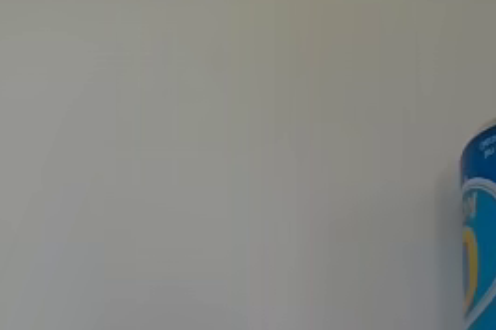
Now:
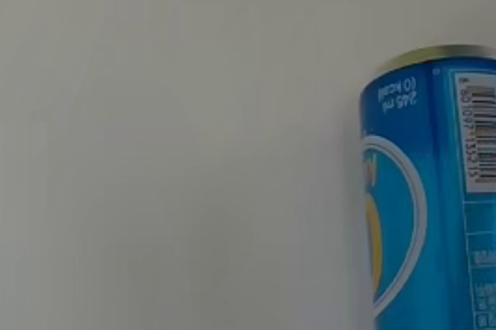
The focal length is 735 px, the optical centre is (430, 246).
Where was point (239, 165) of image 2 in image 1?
[350, 214]
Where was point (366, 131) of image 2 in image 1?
[467, 177]
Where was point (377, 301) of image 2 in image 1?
[470, 313]
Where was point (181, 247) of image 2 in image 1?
[295, 278]
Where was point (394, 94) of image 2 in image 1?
[494, 143]
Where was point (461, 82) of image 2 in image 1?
out of view
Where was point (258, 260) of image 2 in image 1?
[361, 292]
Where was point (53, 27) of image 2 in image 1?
[206, 102]
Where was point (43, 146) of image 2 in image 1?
[187, 192]
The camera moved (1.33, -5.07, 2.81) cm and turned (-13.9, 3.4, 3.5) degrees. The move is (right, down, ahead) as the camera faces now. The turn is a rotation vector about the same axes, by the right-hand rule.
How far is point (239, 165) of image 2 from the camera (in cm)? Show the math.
Same point in image 1: (350, 214)
Lens distortion: small
Corrected for the turn = (350, 214) rotated by (13.9, -3.4, -3.5) degrees = (294, 35)
Parallax in y = 35 - 165 = -130 px
Pixels from centre = 35 - 246 = -211 px
Depth = (focal length * move down - pixels from centre * move ahead) / parallax = (735 * (-5.07) - (-211) * 2.81) / (-130) = (-3726.45 - (-592.91)) / (-130) = -3133.54 / (-130) = 24.1 cm
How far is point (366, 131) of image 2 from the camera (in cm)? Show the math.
Same point in image 1: (467, 177)
Lens distortion: small
Corrected for the turn = (467, 177) rotated by (13.9, -3.4, -3.5) degrees = (414, -12)
Parallax in y = -12 - 131 = -143 px
Pixels from centre = -12 - 246 = -258 px
Depth = (focal length * move down - pixels from centre * move ahead) / parallax = (735 * (-5.07) - (-258) * 2.81) / (-143) = (-3726.45 - (-724.98)) / (-143) = -3001.47 / (-143) = 21.0 cm
